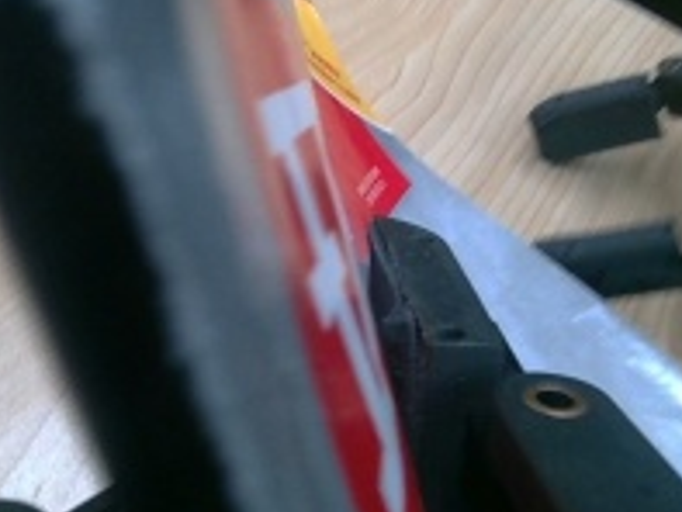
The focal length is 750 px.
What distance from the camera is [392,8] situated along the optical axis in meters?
0.309

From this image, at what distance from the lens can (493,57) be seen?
31.0cm

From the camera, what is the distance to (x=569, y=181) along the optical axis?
0.278 meters

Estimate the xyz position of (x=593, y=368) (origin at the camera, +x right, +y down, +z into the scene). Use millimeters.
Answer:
(72, 32, 226)

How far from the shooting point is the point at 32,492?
0.163 meters

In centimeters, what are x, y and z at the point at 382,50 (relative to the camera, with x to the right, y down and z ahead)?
(1.5, -8.0, 29.1)

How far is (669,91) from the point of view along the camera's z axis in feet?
0.822

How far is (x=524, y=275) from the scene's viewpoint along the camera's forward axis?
0.228 meters

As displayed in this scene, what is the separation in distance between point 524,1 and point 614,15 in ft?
0.149

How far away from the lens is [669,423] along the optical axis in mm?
226

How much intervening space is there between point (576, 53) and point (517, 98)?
1.94 inches

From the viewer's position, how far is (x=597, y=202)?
276 mm

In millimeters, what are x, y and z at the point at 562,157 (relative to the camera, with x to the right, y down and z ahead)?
(78, -35, 276)

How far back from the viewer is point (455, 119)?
280mm

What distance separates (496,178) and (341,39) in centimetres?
8.0
